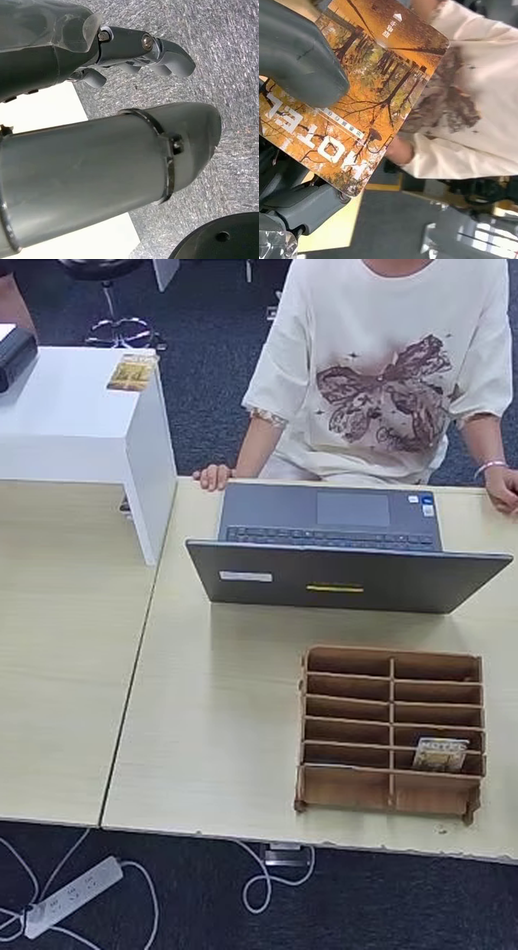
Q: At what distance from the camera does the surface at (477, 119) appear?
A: 0.825 m.
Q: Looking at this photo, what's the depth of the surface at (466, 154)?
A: 0.824 m.
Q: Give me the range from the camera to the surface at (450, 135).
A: 0.848 m.
